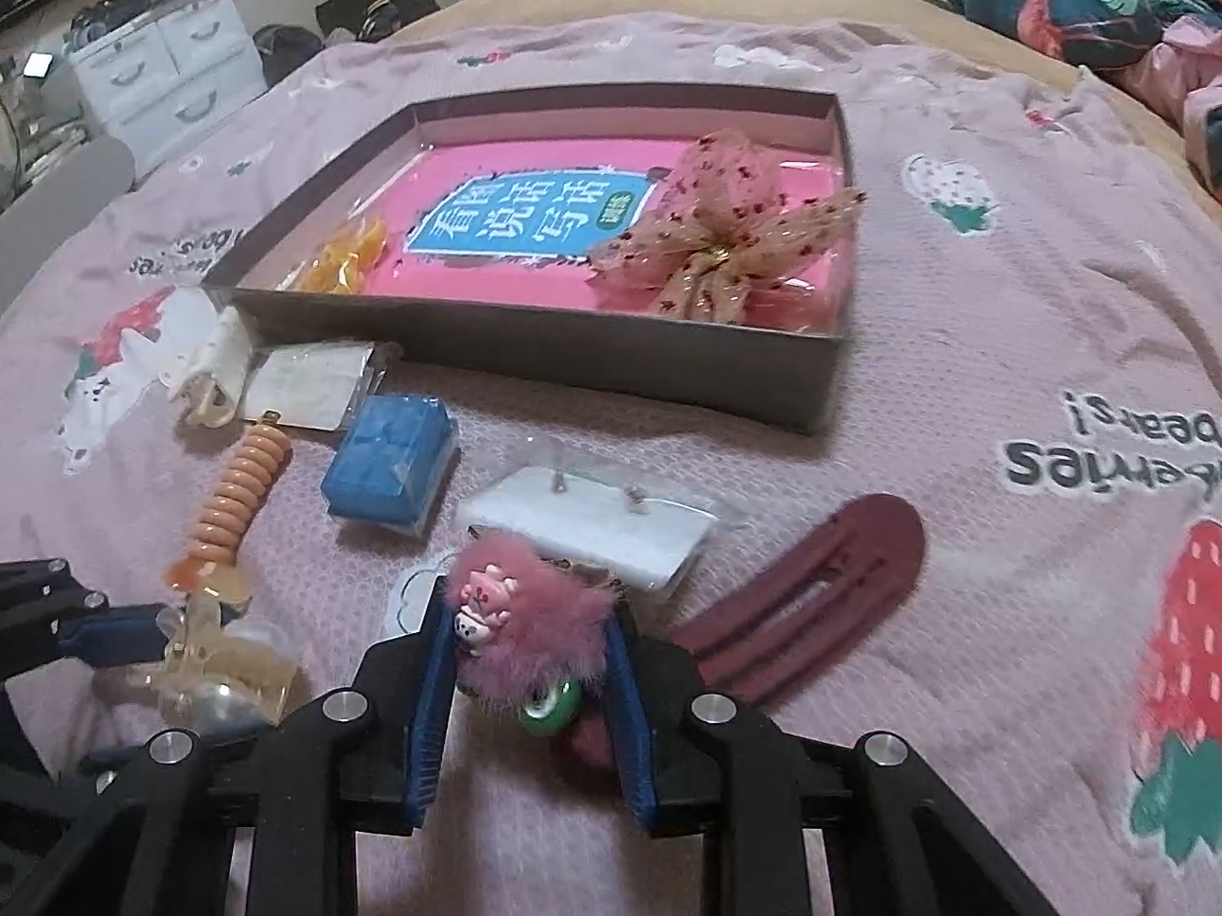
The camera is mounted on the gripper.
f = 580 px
The blue block: how wide?
1.4 in
Which sits in front relative to the camera, the blue block or the shallow box?
The blue block
For this image, determine the depth of the bed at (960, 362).
6.6 in
